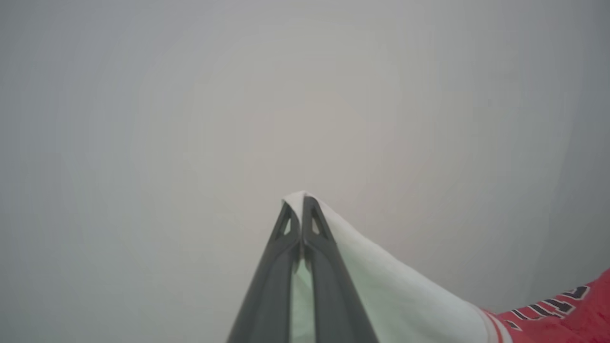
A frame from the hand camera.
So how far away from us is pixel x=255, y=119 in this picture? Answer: Looks like 14.5 inches.
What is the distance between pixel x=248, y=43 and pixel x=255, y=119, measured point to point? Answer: Looks like 4.6 inches.
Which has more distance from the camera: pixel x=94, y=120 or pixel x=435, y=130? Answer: Pixel x=435, y=130 is more distant.
